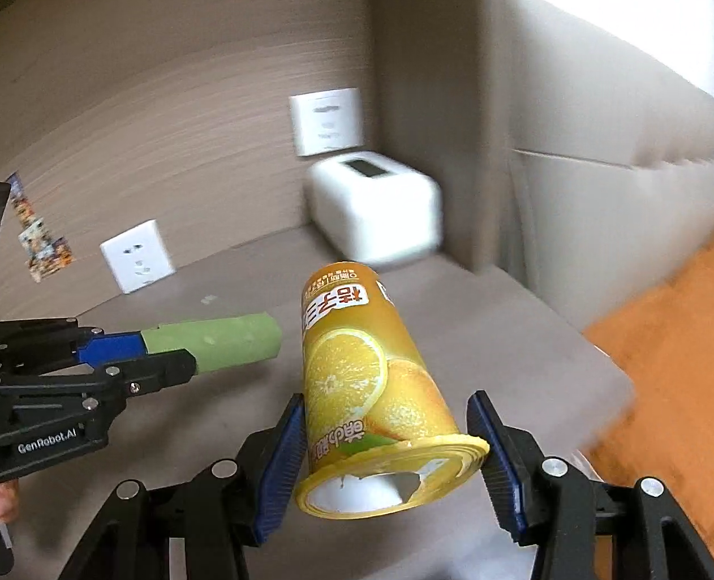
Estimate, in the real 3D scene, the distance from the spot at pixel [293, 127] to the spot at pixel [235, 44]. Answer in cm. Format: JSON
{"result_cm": 14}
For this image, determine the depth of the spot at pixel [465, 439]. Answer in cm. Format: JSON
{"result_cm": 8}
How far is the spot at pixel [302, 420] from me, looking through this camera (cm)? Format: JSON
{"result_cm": 10}
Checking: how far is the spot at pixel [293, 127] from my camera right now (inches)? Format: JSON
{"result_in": 16}
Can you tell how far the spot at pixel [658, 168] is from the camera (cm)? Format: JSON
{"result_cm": 50}
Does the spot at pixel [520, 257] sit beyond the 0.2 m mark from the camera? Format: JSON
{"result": true}
